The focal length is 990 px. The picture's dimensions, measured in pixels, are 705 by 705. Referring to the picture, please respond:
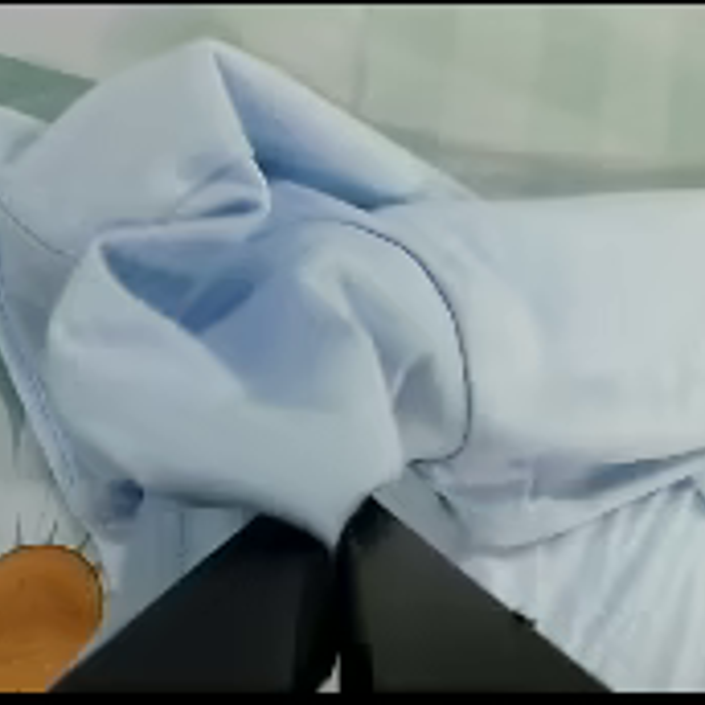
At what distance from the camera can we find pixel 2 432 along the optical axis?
23.2cm

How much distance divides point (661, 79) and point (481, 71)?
0.103 metres

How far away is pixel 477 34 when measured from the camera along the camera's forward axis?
1.074 ft

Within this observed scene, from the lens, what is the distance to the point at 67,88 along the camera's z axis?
9.47 inches

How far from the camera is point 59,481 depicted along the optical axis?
0.785 ft

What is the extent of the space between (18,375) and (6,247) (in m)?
0.030

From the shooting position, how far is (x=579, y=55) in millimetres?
361

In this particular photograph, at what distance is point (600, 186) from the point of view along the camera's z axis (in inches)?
14.67

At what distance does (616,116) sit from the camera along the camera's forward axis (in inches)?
14.80

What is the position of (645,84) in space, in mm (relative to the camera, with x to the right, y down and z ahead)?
(114, -105, 386)

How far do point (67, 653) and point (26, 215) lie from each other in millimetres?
110

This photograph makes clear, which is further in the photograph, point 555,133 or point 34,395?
point 555,133

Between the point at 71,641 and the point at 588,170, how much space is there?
0.244 meters

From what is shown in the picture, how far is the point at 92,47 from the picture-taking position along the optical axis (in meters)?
0.244

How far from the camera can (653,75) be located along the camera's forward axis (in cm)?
39.0

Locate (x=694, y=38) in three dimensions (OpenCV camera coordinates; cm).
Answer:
(14.0, -12.8, 40.5)

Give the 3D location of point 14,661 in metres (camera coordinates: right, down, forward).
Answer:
(-0.082, 0.075, 0.237)

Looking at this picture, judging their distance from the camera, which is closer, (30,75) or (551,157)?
(30,75)

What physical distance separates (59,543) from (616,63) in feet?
0.878

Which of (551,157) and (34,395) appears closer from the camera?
(34,395)
